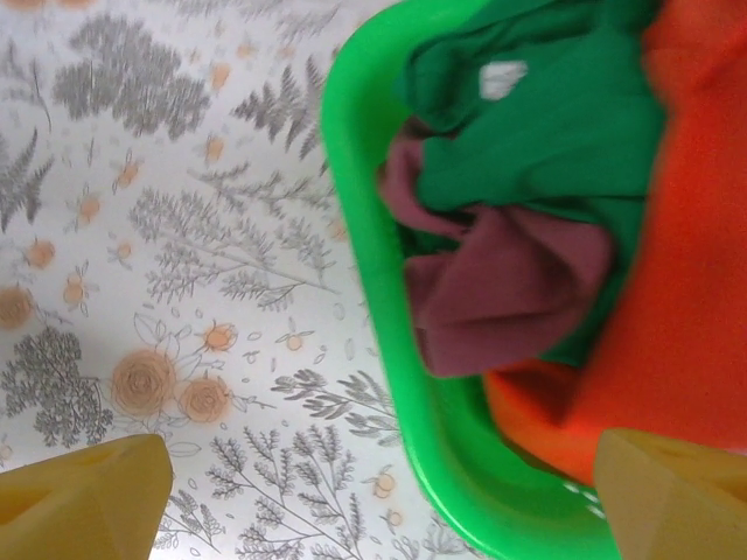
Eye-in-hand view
What forward distance along the tool axis separates the fingertips from the basket at <517, 512>? Reply in plain English. Answer: It's 5 cm.
Robot, how far are your fingertips from the orange t-shirt at <665, 373>? Reply in plain English. Answer: I'd put it at 11 cm.
Shift needed to aim at the basket at <517, 512>, excluding any forward motion? Reply in plain English. Answer: You'd go 6 cm to the right and 9 cm down.
